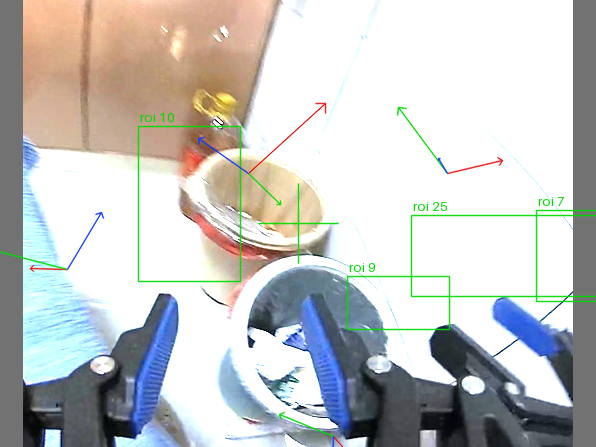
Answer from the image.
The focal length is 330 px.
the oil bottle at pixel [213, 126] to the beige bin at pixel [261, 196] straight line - 20.3cm
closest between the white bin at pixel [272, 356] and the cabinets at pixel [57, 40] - The white bin
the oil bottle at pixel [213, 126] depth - 74.2cm
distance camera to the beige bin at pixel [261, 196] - 77.5cm
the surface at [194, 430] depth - 50.7cm
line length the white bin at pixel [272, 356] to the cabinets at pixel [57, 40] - 81.7cm
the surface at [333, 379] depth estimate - 8.2cm
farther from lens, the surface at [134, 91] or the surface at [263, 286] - The surface at [134, 91]
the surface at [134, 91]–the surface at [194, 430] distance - 77.9cm
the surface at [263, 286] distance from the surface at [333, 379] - 34.7cm
